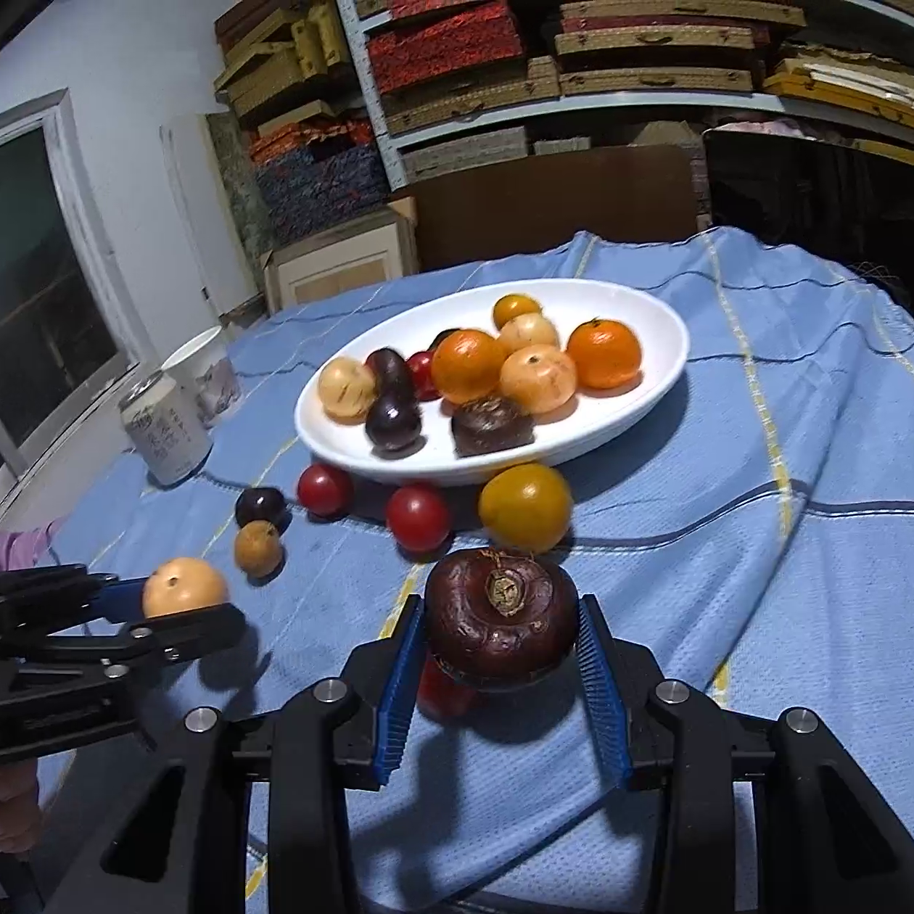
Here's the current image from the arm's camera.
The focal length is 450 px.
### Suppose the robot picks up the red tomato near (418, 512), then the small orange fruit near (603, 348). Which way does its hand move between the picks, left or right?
right

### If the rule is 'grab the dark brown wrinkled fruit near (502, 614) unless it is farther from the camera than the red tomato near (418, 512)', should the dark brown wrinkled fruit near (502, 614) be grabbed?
yes

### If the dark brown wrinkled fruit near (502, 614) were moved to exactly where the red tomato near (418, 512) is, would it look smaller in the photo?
yes

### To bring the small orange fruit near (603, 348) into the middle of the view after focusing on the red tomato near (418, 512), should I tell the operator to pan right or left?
right

